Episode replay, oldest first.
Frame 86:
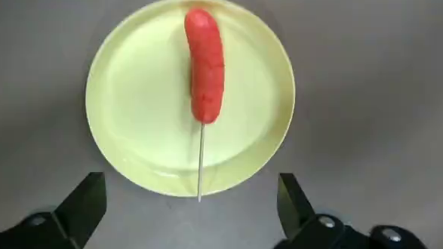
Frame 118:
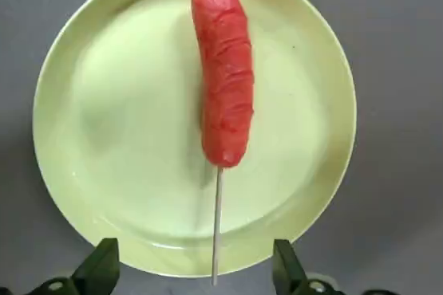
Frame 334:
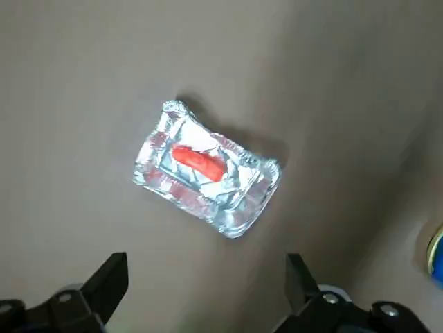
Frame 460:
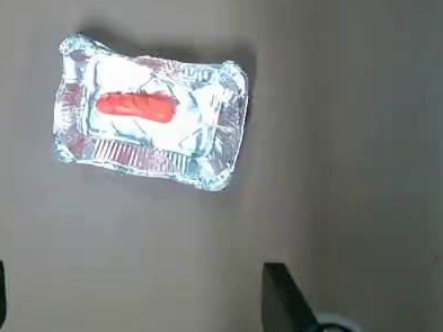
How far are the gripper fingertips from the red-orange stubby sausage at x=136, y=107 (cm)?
38.0 cm, roughly.

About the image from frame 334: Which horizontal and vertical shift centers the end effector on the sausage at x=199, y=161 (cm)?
The move is 3.7 cm to the left and 2.7 cm up.

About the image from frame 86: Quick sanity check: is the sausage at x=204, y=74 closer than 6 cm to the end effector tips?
No

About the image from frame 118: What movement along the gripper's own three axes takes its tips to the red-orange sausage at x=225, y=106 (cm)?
Looks like 1.4 cm to the right, 7.2 cm up and 1.6 cm forward.

